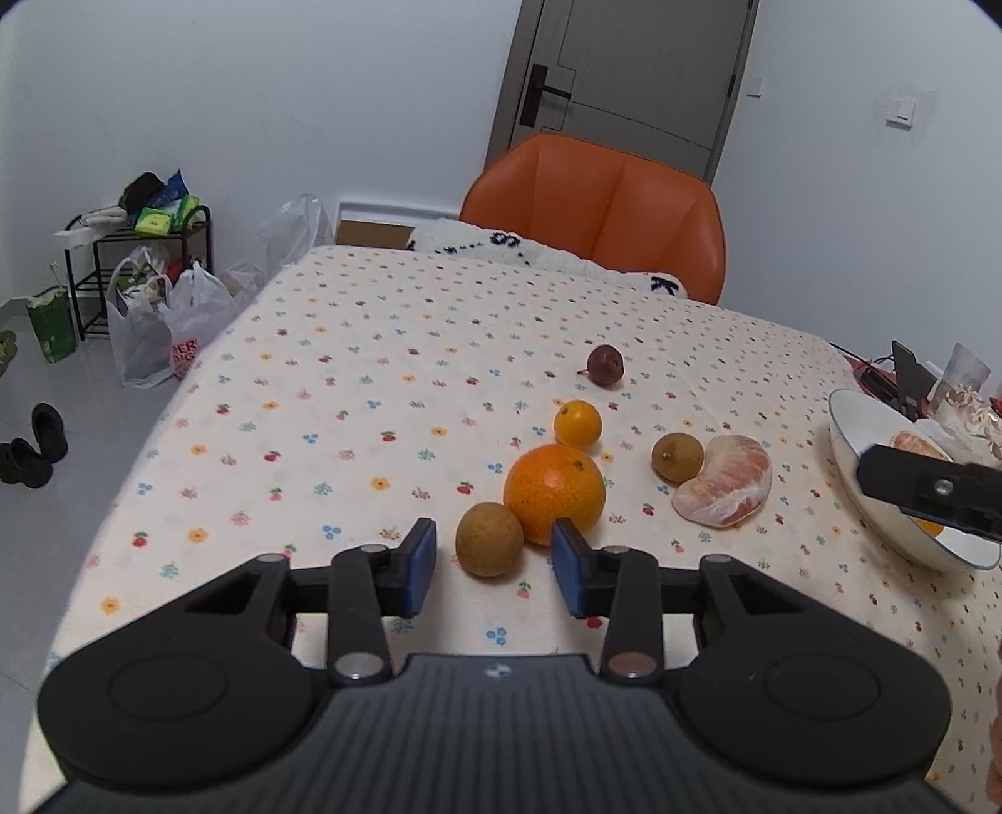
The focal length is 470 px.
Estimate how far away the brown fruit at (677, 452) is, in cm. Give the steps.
Physical span ≈ 2.6 cm
Edges: (677, 432), (677, 483)
Span in the image = 483 - 432 = 51 px
Distance = focal length * physical span / span in the image = 470 * 2.6 / 51 = 24.0 cm
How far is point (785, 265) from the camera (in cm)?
117.8
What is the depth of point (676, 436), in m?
0.23
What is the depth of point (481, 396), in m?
0.26
